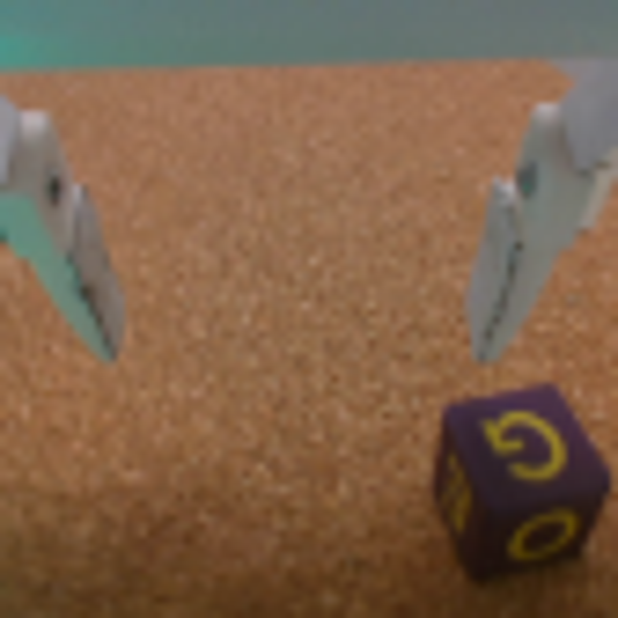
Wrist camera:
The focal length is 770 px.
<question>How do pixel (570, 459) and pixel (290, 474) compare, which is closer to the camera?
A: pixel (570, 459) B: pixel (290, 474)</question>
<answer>A</answer>
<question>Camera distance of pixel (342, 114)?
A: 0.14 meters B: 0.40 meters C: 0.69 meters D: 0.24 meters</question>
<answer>B</answer>
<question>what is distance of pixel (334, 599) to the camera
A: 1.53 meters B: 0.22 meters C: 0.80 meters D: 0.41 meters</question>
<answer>B</answer>
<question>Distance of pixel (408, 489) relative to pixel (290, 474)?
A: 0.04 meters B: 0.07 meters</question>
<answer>A</answer>
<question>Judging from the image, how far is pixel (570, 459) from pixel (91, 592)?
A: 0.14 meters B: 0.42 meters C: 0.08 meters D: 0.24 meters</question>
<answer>A</answer>
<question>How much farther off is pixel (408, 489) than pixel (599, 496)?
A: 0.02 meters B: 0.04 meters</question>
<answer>B</answer>
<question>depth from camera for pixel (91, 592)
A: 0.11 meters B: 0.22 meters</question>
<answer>B</answer>
